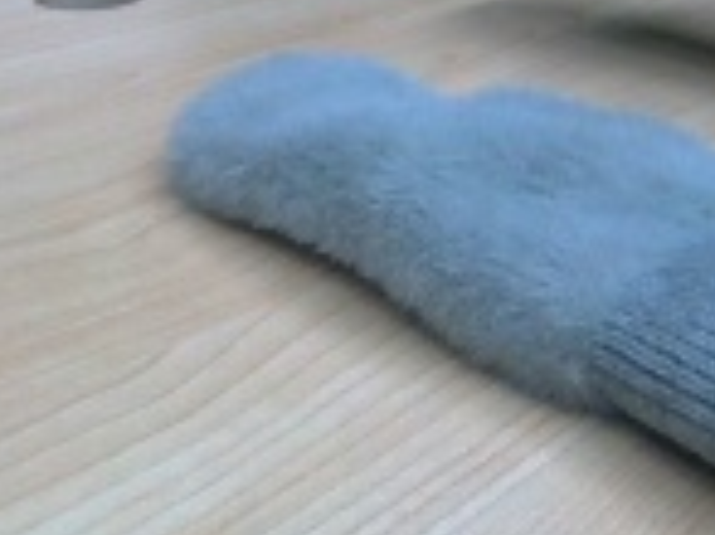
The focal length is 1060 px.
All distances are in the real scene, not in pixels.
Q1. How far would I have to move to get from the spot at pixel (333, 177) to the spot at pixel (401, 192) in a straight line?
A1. About 0.7 in

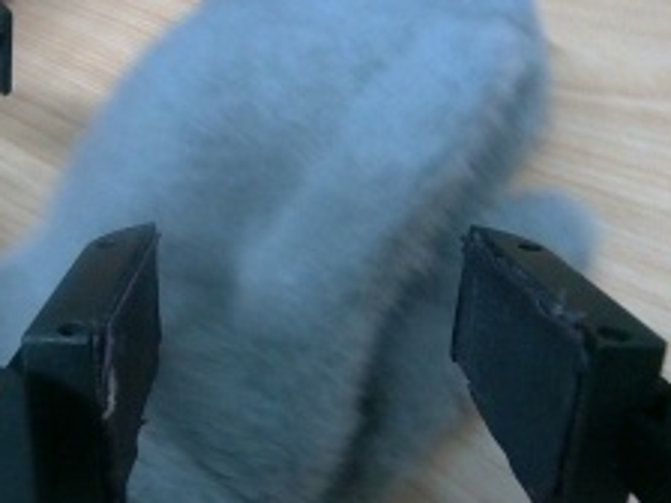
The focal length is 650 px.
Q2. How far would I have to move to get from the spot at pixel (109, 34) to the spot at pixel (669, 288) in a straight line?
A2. About 8.6 in

